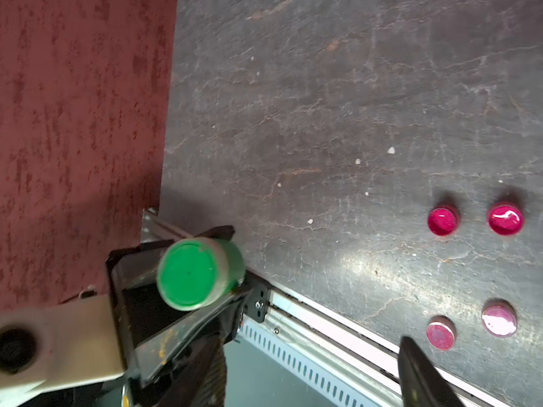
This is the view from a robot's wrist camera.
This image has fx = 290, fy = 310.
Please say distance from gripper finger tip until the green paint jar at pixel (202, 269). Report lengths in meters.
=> Approx. 0.074 meters
